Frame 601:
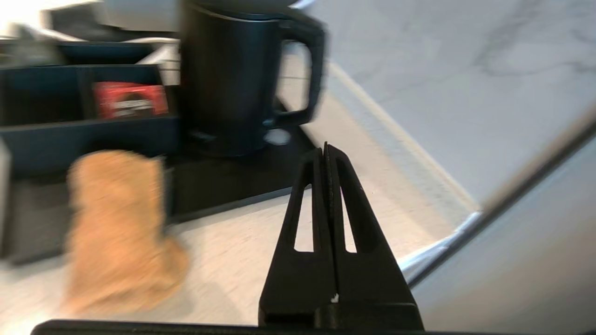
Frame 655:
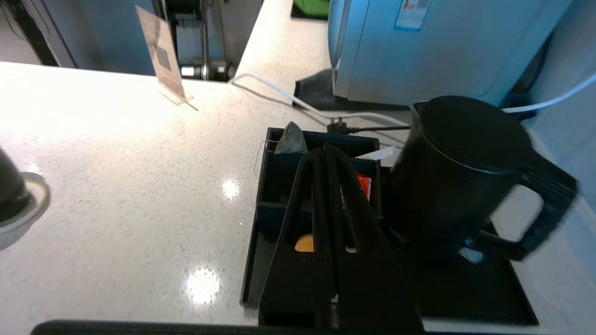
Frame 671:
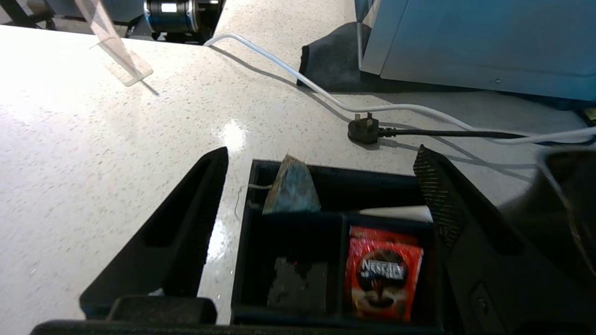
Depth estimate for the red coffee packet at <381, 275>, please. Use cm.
26.0 centimetres
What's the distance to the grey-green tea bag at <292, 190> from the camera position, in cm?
23.9 centimetres
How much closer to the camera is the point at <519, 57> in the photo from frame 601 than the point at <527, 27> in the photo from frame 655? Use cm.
24.7 centimetres
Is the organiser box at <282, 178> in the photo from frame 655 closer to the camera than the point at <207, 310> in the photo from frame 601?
nope
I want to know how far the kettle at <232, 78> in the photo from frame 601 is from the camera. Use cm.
33.1 centimetres
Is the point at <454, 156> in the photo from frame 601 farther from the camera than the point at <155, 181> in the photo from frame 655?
nope
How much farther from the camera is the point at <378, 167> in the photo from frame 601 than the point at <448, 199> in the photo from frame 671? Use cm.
36.8 centimetres
